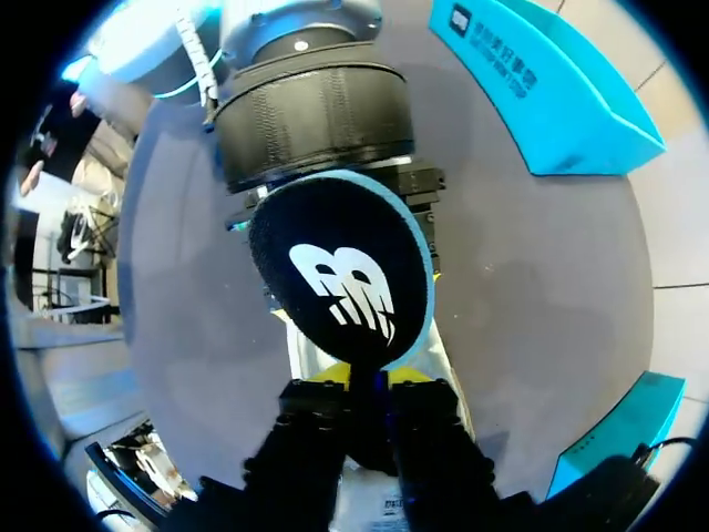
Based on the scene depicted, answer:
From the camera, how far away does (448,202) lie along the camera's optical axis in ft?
0.69

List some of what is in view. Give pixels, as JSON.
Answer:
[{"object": "insole", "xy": [345, 278]}]

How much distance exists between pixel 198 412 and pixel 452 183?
0.41m

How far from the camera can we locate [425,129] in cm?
21.9

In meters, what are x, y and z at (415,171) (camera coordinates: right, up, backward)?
(0.025, 0.055, -0.117)

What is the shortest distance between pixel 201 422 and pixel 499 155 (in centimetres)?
49.9

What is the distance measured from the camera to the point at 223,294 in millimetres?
210

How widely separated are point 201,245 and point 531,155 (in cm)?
39.6

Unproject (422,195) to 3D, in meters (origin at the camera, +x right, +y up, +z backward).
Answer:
(0.030, 0.044, -0.126)

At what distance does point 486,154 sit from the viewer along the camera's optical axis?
0.21m

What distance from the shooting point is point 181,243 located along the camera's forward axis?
21.7 cm

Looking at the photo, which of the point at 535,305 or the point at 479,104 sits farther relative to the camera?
the point at 479,104

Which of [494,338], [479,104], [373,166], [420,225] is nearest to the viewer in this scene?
[373,166]

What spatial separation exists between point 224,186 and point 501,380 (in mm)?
374

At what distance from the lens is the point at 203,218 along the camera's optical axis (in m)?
0.22

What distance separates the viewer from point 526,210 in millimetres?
209

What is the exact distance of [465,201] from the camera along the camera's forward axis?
21.1cm

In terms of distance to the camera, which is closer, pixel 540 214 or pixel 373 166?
pixel 373 166
